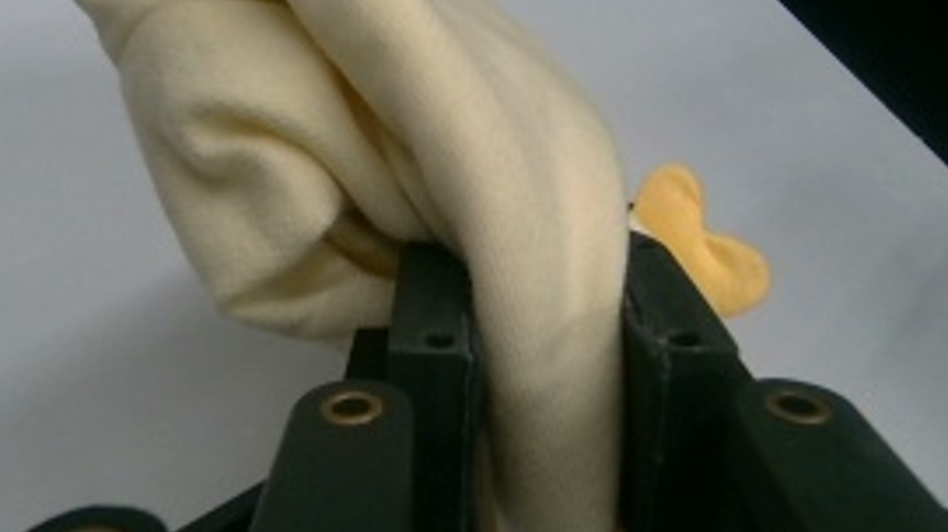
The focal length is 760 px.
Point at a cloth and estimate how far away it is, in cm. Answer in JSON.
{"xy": [362, 120], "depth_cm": 9.1}
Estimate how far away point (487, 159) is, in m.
0.083
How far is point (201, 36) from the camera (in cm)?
8.6
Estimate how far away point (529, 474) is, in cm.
8.3
